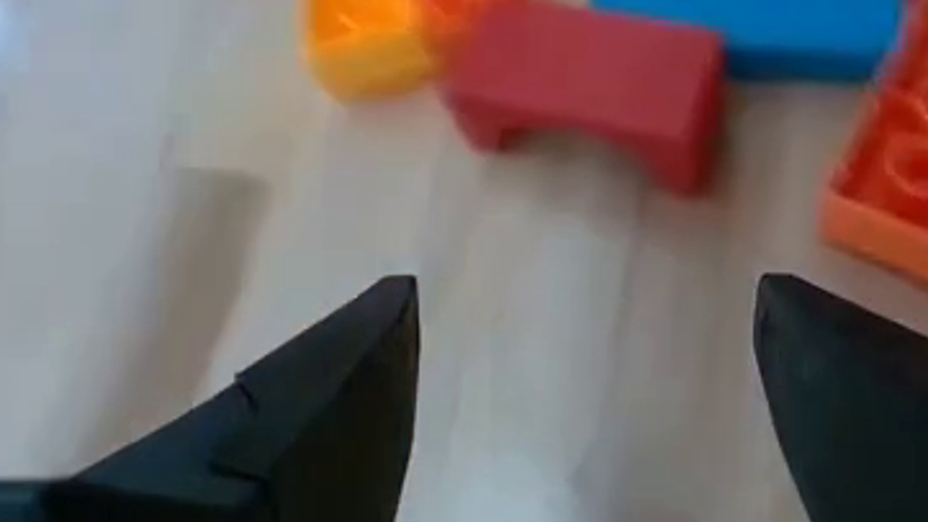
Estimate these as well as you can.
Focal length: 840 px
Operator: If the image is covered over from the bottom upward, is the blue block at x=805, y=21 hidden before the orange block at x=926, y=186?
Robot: No
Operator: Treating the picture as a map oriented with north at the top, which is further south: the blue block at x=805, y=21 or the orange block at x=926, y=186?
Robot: The orange block
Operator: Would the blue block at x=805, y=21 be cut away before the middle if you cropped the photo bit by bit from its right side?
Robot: Yes
